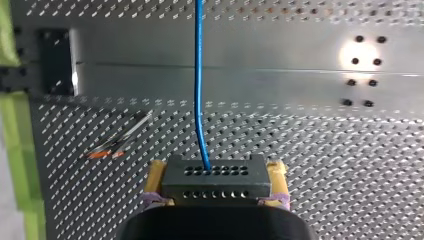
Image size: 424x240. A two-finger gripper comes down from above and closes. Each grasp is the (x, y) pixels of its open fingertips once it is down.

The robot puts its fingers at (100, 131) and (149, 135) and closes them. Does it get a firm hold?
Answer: No

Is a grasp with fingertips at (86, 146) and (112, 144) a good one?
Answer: No

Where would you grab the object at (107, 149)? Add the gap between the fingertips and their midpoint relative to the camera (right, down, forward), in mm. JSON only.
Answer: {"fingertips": [[87, 146], [135, 146]], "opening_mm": 56, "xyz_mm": [-116, 21, 346]}

